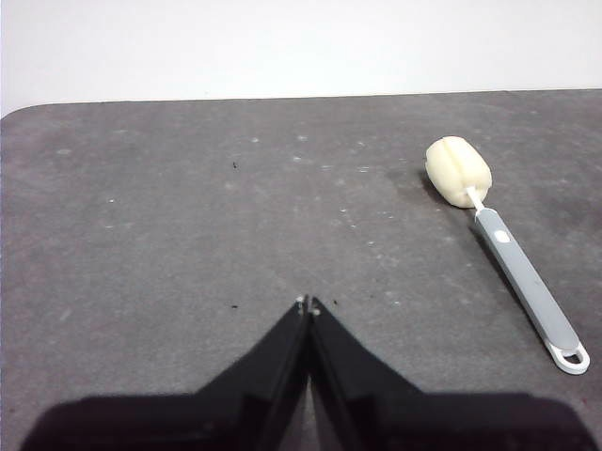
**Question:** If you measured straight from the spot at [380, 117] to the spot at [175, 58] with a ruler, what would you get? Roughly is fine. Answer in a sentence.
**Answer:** The direct distance between the spot at [380, 117] and the spot at [175, 58] works out to 34 cm.

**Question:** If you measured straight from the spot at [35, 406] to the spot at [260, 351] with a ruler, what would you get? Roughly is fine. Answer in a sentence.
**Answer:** The direct distance between the spot at [35, 406] and the spot at [260, 351] works out to 21 cm.

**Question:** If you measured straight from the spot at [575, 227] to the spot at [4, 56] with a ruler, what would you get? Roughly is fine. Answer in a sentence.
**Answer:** The direct distance between the spot at [575, 227] and the spot at [4, 56] works out to 79 cm.

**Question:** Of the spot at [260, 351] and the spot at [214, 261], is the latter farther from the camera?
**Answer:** yes

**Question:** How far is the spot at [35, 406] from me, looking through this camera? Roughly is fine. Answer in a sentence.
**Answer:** The spot at [35, 406] lies at roughly 23 cm from the camera.

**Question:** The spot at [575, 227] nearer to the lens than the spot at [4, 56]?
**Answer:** yes

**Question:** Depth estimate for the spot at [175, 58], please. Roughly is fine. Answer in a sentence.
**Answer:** From where the picture was taken, the spot at [175, 58] is about 68 cm away.

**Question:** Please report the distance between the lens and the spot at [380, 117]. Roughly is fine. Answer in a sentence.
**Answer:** The spot at [380, 117] lies at roughly 66 cm from the camera.

